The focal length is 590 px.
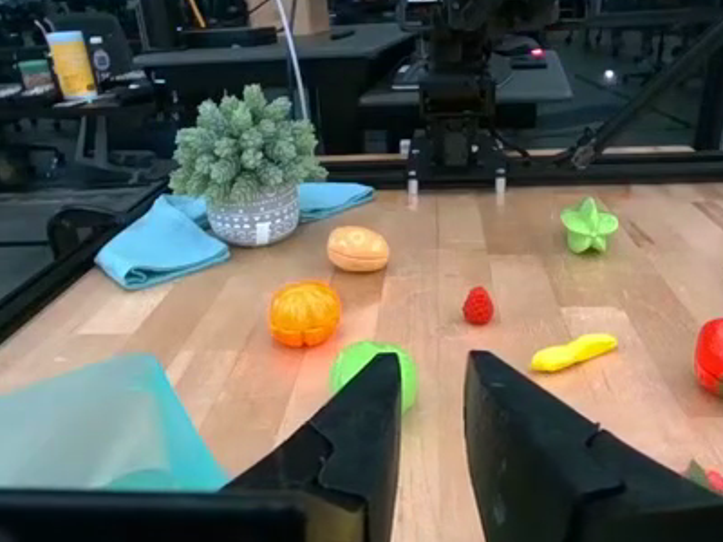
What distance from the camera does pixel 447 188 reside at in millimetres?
726

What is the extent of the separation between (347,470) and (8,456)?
0.287 meters

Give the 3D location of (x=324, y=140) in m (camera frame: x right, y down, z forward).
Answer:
(-0.066, -0.236, 1.059)

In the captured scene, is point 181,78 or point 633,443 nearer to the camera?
point 633,443

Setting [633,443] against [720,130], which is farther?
[720,130]

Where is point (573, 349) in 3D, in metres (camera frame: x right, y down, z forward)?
(0.138, 0.051, 0.375)

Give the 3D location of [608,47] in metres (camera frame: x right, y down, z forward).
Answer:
(1.443, -1.305, 3.368)

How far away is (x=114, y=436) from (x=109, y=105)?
1789 mm

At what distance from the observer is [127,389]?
0.997 ft

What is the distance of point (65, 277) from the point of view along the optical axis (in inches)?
21.09

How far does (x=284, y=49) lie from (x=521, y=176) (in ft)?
1.773

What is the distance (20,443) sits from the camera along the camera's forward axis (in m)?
0.286

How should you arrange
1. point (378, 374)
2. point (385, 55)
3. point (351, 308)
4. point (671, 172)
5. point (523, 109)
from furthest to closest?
1. point (385, 55)
2. point (523, 109)
3. point (671, 172)
4. point (351, 308)
5. point (378, 374)

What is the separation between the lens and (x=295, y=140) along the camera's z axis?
56.4cm

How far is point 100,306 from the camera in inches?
19.65

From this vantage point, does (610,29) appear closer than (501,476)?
No

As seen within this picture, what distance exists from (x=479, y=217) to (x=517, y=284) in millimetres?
163

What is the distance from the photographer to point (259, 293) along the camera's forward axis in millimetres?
502

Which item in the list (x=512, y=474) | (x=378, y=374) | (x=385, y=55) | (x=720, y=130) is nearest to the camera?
(x=512, y=474)

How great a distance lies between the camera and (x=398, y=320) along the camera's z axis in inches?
17.54

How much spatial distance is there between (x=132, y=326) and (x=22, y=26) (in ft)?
12.183

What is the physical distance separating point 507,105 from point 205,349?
2.314ft

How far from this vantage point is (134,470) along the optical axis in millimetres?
316
